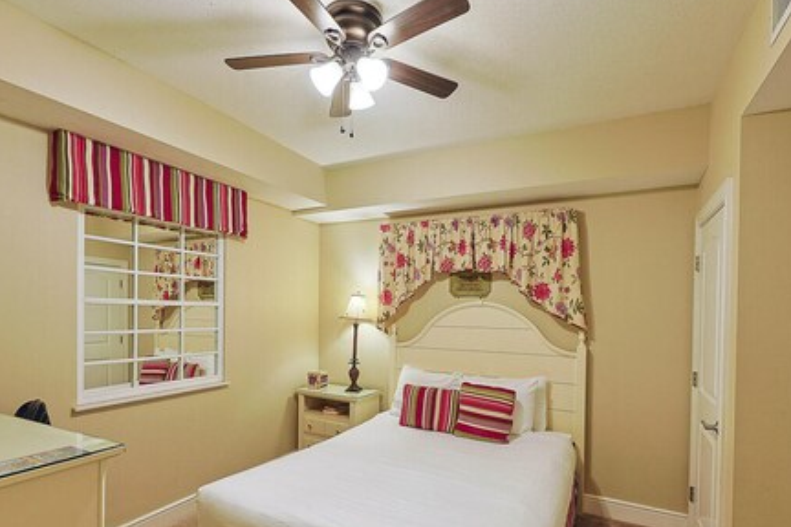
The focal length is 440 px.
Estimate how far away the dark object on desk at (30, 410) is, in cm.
178.5
